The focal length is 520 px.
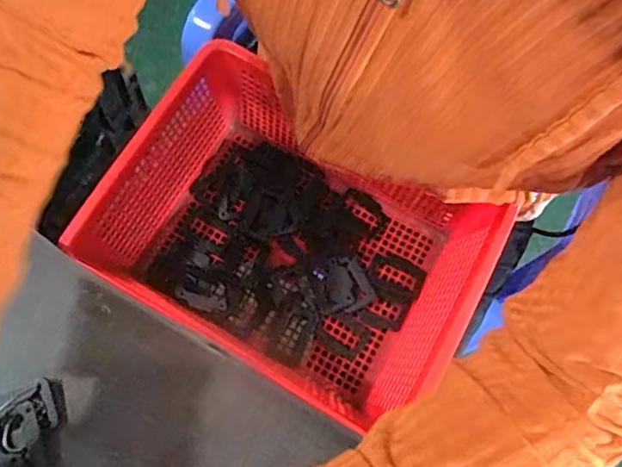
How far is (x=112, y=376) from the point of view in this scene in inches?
13.30

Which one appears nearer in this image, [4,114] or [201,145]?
[4,114]

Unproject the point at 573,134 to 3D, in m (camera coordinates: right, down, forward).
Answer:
(0.104, -0.039, 0.210)

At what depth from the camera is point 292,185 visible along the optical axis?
0.525 meters

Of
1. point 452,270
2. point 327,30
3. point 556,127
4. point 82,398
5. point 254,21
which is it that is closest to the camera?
point 556,127

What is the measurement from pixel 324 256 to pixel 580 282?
0.278 metres

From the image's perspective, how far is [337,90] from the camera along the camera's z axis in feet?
0.943

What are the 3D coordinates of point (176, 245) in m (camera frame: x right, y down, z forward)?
(-0.132, 0.012, 0.502)

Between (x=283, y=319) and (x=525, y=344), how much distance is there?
248mm

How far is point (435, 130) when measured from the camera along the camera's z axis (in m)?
0.265

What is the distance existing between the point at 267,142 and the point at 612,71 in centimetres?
38.5

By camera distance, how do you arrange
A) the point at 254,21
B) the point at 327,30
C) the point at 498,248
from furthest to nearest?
1. the point at 498,248
2. the point at 254,21
3. the point at 327,30

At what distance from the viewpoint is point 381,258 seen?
0.509 metres

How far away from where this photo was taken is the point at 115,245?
1.498 ft

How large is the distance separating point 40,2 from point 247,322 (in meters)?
0.307

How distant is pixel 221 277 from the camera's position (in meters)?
0.491

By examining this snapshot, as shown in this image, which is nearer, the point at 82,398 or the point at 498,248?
the point at 82,398

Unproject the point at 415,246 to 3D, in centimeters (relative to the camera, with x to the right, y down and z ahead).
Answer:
(10.4, 1.3, 51.5)

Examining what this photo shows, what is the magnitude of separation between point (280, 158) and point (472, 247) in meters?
0.210

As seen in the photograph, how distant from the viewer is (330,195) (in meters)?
0.521

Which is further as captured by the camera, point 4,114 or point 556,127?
point 4,114

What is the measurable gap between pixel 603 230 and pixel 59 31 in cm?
29.5

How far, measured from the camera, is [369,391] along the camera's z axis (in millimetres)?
464
